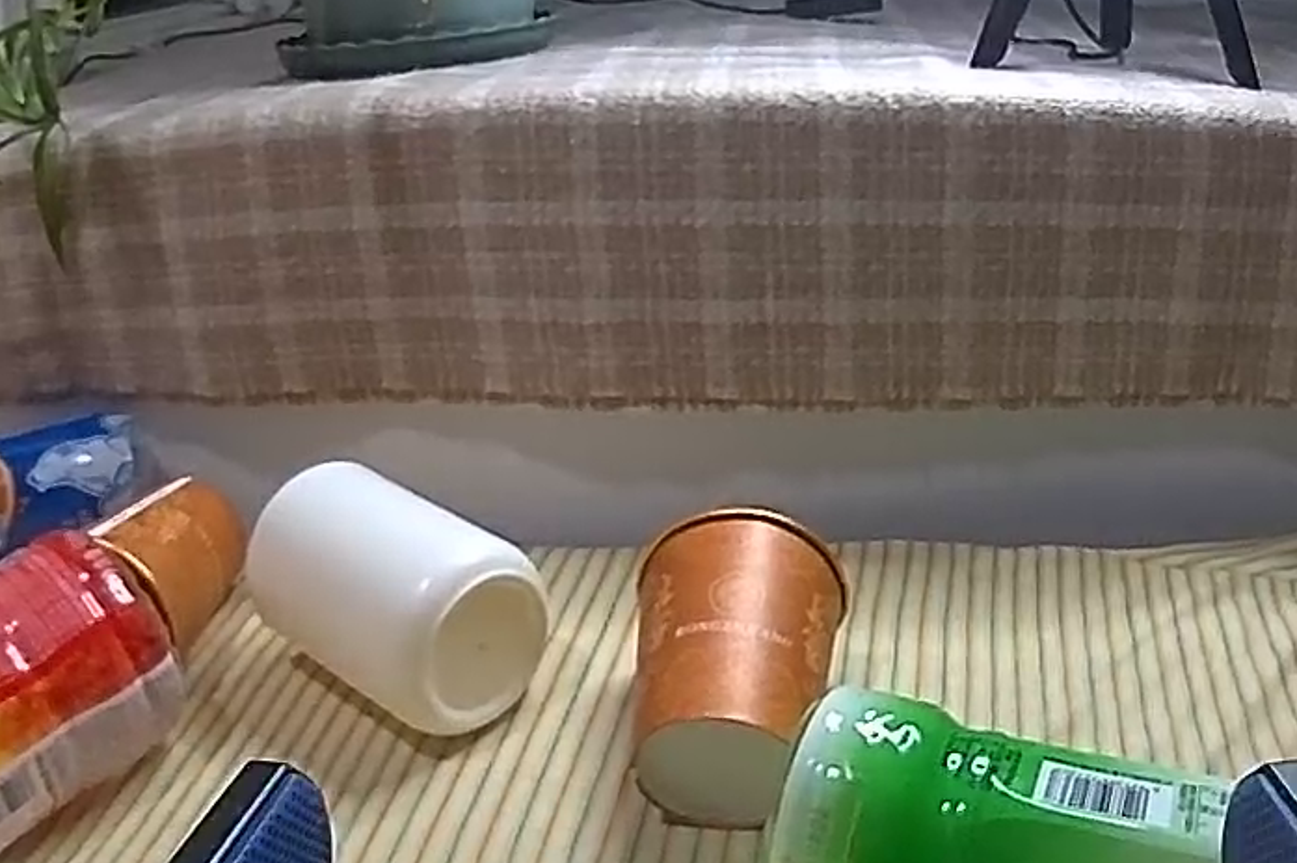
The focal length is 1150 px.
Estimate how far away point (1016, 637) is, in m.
0.43
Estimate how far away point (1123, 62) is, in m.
0.50
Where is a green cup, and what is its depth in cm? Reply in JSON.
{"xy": [996, 847], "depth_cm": 26.5}
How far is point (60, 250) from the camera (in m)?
0.45
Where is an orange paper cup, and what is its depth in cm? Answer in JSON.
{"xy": [735, 685], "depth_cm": 32.2}
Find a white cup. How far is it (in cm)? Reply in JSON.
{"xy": [410, 596], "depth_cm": 34.8}
